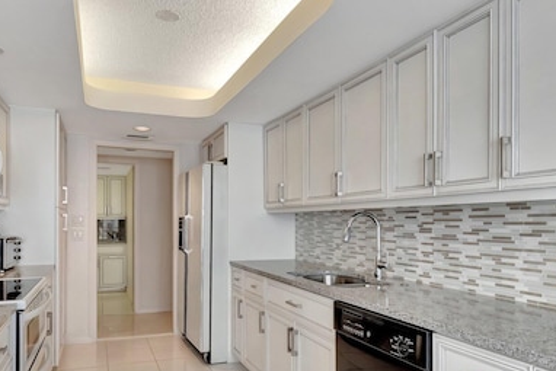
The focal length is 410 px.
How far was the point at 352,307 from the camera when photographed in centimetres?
189

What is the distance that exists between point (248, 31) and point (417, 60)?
1044 millimetres

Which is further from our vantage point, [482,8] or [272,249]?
[272,249]

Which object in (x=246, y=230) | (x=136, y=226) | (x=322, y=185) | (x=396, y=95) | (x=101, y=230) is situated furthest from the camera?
(x=101, y=230)

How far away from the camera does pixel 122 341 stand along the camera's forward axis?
394 centimetres

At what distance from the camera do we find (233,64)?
3115 mm

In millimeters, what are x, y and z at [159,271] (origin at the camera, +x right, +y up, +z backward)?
(-1643, -1189, -5389)

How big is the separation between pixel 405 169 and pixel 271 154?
1678 mm

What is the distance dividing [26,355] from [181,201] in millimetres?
2562

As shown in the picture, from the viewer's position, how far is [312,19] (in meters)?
1.95

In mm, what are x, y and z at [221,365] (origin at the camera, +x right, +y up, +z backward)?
(-494, -1577, -3370)

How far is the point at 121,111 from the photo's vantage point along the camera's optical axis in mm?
3198

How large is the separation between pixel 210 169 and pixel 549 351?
2.82 meters

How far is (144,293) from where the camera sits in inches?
207

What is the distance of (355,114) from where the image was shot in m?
2.57

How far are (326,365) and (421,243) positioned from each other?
0.90 meters

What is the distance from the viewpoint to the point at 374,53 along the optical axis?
2.28 m

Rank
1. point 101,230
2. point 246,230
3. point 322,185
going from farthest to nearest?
1. point 101,230
2. point 246,230
3. point 322,185

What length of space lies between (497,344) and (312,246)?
7.75ft

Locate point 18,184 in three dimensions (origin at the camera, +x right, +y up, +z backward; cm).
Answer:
(-203, 1, -305)

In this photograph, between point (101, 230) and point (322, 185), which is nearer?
point (322, 185)

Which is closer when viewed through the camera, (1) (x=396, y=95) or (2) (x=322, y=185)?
(1) (x=396, y=95)

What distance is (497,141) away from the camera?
1702 mm
